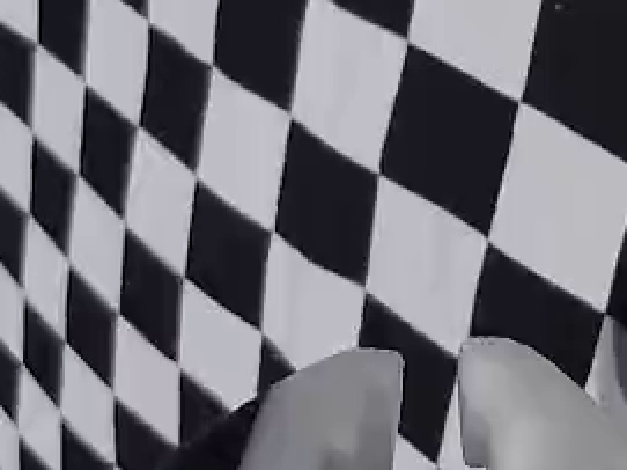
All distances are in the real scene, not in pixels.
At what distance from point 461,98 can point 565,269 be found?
0.086ft

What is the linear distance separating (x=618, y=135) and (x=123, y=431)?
14.6cm

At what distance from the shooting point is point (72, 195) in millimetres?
255

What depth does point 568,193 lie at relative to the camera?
15.6 cm

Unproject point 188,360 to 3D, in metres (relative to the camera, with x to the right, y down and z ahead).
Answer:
(-0.023, 0.023, 0.233)

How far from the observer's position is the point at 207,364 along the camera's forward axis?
0.228 meters

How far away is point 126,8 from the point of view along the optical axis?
22.2 centimetres

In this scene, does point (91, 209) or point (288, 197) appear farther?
point (91, 209)

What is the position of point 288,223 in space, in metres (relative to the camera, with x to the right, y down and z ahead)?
(-0.004, -0.002, 0.200)

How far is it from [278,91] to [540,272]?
0.054m

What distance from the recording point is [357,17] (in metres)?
0.177

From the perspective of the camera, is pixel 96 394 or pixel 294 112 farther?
pixel 96 394

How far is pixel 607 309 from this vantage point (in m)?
0.155

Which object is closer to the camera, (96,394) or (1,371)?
(96,394)

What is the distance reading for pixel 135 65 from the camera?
22.4cm

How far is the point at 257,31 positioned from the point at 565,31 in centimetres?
6.0

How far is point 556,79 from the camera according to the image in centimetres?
15.3

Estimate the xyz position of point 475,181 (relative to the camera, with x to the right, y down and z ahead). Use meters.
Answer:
(0.021, -0.007, 0.168)

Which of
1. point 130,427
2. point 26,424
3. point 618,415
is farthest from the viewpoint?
point 26,424

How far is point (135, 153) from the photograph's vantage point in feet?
0.756

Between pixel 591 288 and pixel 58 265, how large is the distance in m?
0.142

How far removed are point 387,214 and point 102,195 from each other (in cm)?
8.0

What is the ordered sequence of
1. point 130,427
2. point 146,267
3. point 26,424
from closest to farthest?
point 146,267, point 130,427, point 26,424
